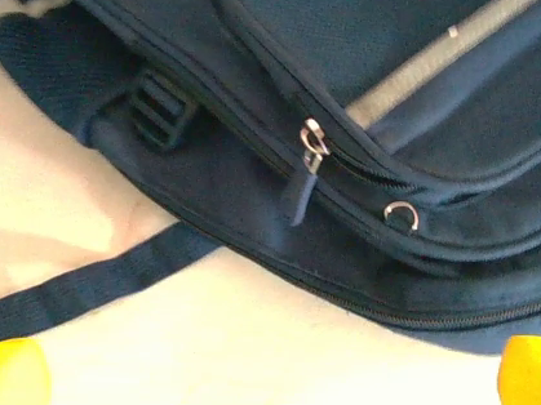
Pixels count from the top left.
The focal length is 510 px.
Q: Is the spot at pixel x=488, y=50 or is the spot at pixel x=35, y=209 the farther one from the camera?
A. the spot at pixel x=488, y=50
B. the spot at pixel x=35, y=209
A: B. the spot at pixel x=35, y=209
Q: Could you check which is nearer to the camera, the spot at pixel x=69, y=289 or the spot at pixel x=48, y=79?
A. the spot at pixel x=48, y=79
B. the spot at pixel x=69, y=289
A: A. the spot at pixel x=48, y=79
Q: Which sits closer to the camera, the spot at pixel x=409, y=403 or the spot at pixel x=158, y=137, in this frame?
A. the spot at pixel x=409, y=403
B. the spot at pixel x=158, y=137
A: B. the spot at pixel x=158, y=137
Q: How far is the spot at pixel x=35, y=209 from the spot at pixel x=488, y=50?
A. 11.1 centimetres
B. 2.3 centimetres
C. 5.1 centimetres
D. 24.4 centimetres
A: D. 24.4 centimetres
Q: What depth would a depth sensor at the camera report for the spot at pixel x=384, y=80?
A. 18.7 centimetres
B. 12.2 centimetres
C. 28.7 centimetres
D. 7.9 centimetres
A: A. 18.7 centimetres
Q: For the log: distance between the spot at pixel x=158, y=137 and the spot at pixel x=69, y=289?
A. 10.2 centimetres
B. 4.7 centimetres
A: A. 10.2 centimetres
